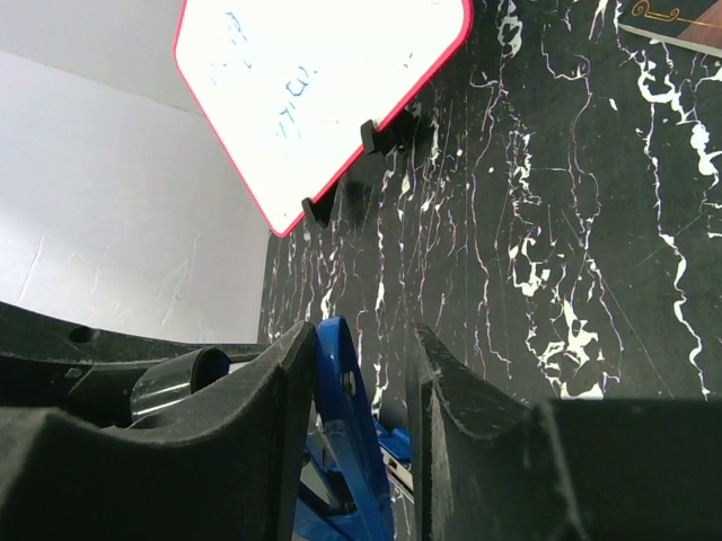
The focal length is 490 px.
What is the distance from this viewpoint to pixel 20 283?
69.6 cm

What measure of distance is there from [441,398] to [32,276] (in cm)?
78.2

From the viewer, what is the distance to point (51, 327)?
0.176 metres

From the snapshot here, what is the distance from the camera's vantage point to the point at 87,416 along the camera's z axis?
0.186m

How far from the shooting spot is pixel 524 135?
343mm

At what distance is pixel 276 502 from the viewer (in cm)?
9.9

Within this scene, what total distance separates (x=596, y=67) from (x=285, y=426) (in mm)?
297

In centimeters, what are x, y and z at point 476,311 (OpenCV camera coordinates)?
(8.4, 3.0, 35.1)

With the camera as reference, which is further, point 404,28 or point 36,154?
point 36,154

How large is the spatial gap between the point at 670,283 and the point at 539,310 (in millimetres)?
82

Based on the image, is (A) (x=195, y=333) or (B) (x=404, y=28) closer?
(B) (x=404, y=28)

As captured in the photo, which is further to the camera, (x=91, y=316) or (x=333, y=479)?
(x=91, y=316)

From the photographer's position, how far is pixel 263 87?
1.813 feet

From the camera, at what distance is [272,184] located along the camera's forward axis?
62.3 centimetres

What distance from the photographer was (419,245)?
1.431 ft

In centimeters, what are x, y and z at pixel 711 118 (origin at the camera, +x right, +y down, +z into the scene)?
(17.0, -7.4, 22.8)

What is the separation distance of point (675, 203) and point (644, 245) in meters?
0.025
